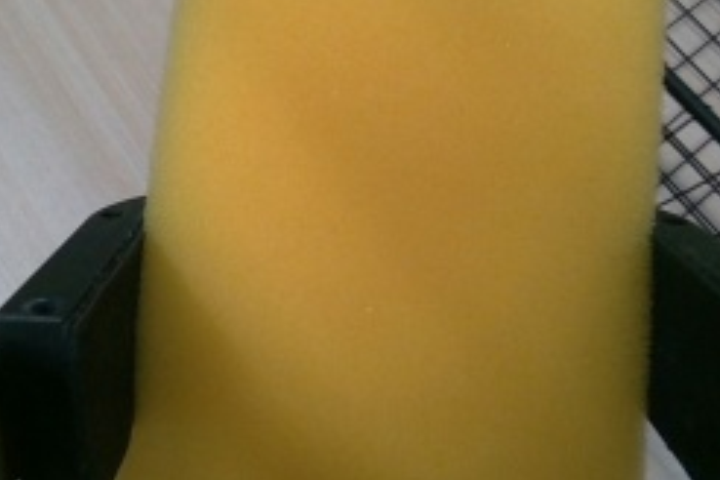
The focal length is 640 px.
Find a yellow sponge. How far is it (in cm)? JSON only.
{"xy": [402, 194], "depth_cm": 8.1}
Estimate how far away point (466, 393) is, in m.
0.08
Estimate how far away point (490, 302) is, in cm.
8.0
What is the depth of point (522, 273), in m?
0.08
